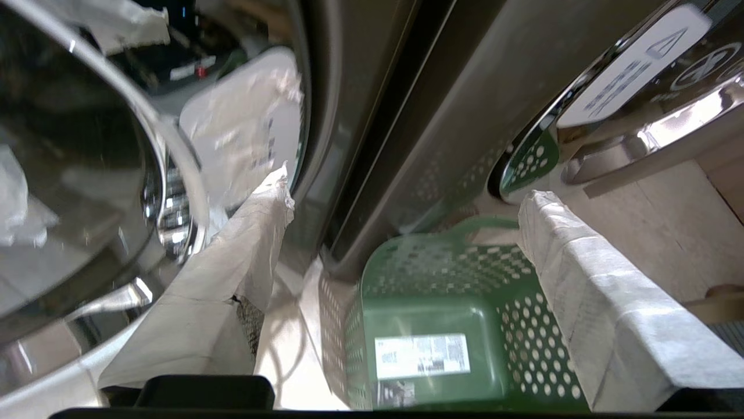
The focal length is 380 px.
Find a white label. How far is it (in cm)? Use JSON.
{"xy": [422, 355], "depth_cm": 74.6}
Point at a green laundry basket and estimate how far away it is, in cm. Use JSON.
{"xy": [455, 345], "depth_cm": 76.1}
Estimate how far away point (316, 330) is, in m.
0.720
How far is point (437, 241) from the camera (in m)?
0.535
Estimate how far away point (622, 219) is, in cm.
104.2
